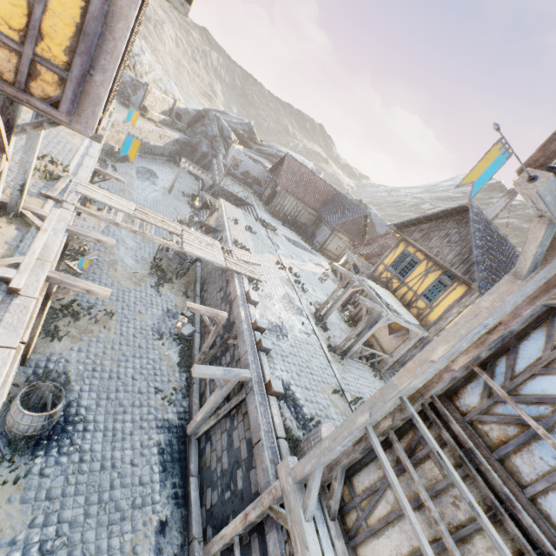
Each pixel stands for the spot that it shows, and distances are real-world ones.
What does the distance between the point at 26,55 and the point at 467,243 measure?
15.7m

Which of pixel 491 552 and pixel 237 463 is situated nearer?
pixel 491 552

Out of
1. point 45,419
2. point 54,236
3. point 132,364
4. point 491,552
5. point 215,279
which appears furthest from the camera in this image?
point 215,279

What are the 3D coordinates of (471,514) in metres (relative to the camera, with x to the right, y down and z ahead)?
(2.65, 3.25, 3.81)

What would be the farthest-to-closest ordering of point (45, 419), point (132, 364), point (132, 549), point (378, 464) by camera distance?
1. point (132, 364)
2. point (45, 419)
3. point (132, 549)
4. point (378, 464)

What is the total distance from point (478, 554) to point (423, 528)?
723 mm

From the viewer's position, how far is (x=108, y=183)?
20.6 metres

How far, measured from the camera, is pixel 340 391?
10.7 m

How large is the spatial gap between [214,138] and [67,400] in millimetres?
38388

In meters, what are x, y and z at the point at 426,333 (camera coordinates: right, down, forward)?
(7.09, 2.62, 13.23)

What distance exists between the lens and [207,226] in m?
17.2

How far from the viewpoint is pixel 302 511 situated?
4.91 m

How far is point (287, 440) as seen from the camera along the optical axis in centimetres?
717

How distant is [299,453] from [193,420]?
3870 millimetres

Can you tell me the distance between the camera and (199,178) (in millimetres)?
37250

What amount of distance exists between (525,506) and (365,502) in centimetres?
249

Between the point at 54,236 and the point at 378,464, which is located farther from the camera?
the point at 54,236

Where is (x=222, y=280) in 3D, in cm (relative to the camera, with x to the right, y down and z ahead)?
(-285, 11, 1434)

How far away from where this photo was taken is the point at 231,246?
1520 centimetres

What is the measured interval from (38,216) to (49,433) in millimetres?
6074

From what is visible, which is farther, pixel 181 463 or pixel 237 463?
pixel 181 463

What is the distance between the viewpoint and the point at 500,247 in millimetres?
14242

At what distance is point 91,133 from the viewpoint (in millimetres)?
4785
